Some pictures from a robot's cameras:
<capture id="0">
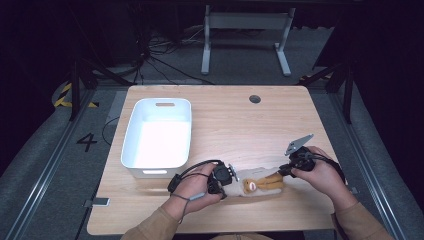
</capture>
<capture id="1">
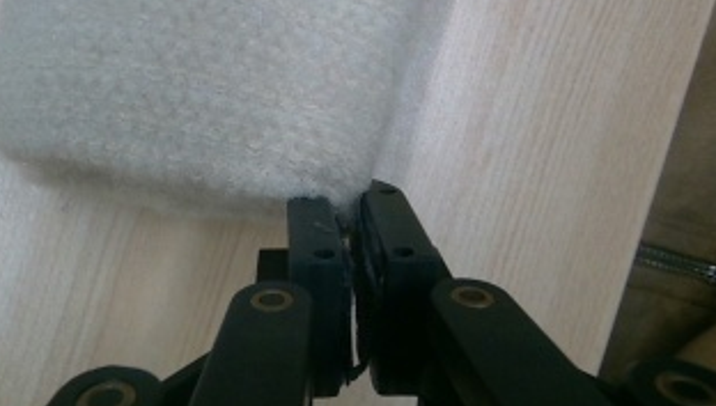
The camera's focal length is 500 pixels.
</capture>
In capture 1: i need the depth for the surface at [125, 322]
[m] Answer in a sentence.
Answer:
Measured from the camera, the surface at [125, 322] is 0.117 metres away.
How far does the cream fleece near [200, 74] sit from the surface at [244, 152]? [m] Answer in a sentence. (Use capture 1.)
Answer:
The straight-line distance between the surface at [244, 152] and the cream fleece near [200, 74] is 0.018 metres.
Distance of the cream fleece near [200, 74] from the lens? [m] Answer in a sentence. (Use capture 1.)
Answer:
From where the picture was taken, the cream fleece near [200, 74] is about 0.103 metres away.
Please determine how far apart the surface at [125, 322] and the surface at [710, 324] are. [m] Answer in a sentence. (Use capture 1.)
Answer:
The vector from the surface at [125, 322] to the surface at [710, 324] has a length of 0.182 metres.
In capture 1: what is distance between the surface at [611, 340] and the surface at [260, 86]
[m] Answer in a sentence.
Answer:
The Euclidean distance from the surface at [611, 340] to the surface at [260, 86] measures 0.137 metres.
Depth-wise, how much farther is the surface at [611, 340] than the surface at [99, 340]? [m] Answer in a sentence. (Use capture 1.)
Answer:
Relative to the surface at [99, 340], the surface at [611, 340] is further back by 0.050 metres.
